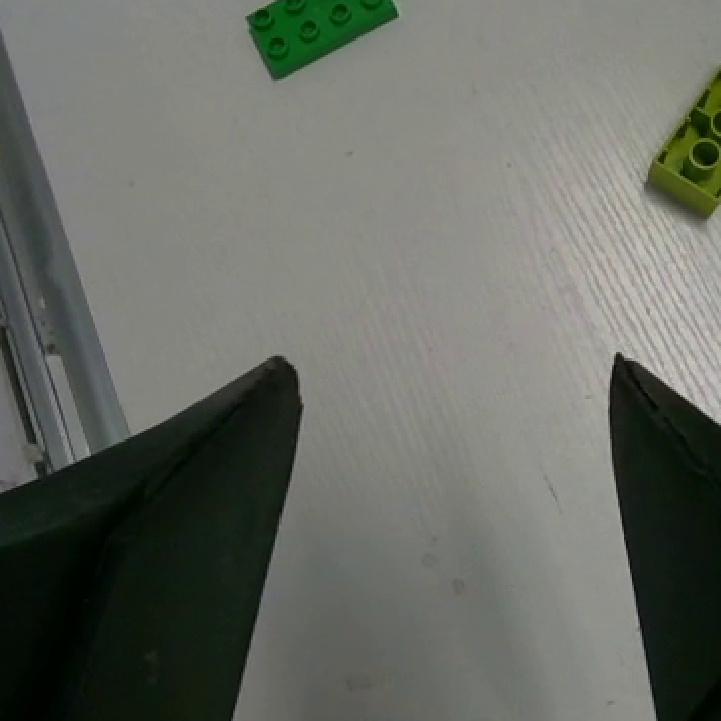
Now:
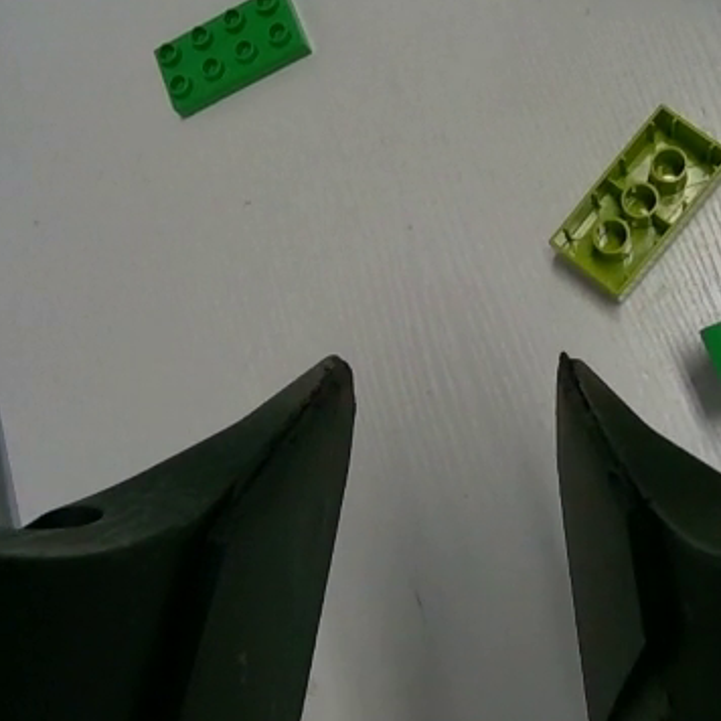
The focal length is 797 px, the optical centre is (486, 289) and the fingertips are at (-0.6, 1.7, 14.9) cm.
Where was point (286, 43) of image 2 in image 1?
[378, 6]
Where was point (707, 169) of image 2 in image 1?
out of view
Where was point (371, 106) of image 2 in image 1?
[460, 61]
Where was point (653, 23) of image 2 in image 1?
out of view
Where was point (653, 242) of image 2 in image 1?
out of view
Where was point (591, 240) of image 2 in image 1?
[688, 159]
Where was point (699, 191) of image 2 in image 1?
out of view
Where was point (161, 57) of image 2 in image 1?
[255, 22]
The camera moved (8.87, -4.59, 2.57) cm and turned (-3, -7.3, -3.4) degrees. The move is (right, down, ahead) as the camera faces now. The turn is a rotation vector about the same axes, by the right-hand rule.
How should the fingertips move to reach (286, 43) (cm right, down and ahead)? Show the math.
Same point in image 1: (378, 6)
Lens distortion: small
Corrected for the turn = (378, 6) rotated by (3, 7.3, 3.4) degrees = (497, -43)
Disparity in x = 497 - 286 = 211 px
Pixels from centre = 497 - 486 = 11 px
Depth = (focal length · move right - pixels from centre · move ahead) / disparity = (797 · 8.87 - 11 · 2.57) / 211 = (7069.39 - 28.27) / 211 = 7041.12 / 211 = 33.4 cm
Right of the camera = (x - centre x) · depth / focal length = (286 - 486) · 33.4 / 797 = -8.4 cm
Down from the camera = (y - centre y) · depth / focal length = (43 - 289) · 33.4 / 797 = -10.3 cm
Offset = (right, down, depth) - fingertips = (-8.4, -10.3, 33.4) - (-0.6, 1.7, 14.9) = (-7.8, -12.0, 18.5) cm
Is that point where the fingertips would close? no
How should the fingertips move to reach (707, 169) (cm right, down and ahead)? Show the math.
Same point in image 1: out of view, so can't triangulate
Depth by eye ≈ 28.8 cm
Right of the camera = (x - centre x) · depth / focal length = (707 - 486) · 28.8 / 797 = 8.0 cm
Down from the camera = (y - centre y) · depth / focal length = (169 - 289) · 28.8 / 797 = -4.3 cm
Offset = (right, down, depth) - fingertips = (8.0, -4.3, 28.8) - (-0.6, 1.7, 14.9) = (8.6, -6.0, 13.9) cm
Is that point where the fingertips would close? no
